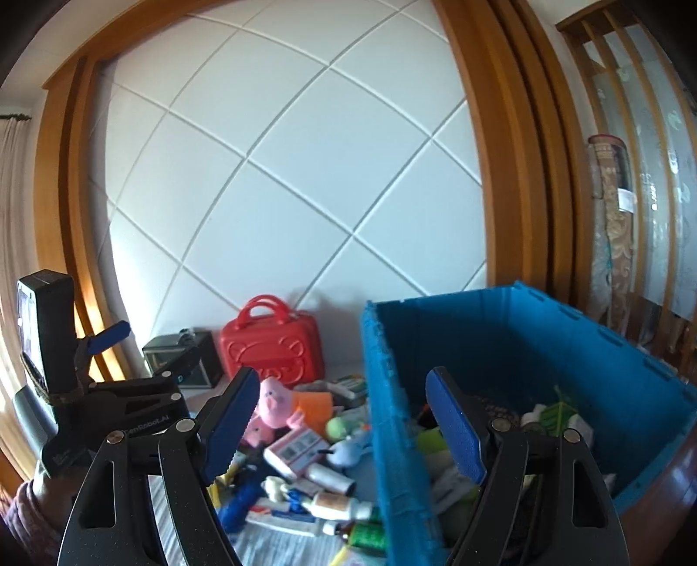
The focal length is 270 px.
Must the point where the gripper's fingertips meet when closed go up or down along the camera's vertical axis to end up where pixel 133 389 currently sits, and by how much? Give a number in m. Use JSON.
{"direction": "down", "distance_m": 0.028}

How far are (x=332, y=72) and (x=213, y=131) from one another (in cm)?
43.7

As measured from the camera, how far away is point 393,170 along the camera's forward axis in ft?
2.476

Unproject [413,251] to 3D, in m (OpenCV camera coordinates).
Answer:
(0.222, -0.145, 0.830)

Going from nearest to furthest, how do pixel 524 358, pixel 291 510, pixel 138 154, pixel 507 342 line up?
pixel 291 510
pixel 524 358
pixel 507 342
pixel 138 154

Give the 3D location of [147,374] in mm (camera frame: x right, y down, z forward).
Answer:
(-872, 343, 931)

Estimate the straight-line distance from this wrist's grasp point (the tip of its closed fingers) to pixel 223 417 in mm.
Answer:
66

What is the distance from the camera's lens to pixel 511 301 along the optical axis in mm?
584

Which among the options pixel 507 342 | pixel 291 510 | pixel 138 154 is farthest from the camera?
pixel 138 154

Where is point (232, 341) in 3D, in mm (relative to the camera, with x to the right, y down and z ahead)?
(-312, 125, 708)

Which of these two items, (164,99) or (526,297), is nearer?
(526,297)

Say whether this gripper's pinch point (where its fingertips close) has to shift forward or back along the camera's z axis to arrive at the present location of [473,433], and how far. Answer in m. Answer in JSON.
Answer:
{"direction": "back", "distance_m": 0.064}

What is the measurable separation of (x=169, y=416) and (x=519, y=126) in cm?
98.5

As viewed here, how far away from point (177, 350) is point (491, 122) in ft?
4.107

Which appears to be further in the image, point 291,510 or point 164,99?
point 164,99

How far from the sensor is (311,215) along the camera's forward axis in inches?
31.10

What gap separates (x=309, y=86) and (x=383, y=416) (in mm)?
905

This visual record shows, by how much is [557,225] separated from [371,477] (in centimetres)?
91.9

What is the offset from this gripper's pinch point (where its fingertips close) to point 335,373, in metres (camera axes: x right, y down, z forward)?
(-0.027, 0.217, 0.742)

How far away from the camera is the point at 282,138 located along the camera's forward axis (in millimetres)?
713

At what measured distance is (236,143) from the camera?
70.9 cm

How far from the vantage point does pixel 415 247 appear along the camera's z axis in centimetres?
82.5

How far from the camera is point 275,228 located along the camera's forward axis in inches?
31.38

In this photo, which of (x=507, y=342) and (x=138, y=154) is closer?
(x=507, y=342)

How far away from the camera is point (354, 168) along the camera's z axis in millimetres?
751

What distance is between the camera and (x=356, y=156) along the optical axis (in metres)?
0.740

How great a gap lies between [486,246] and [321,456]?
76.4 cm
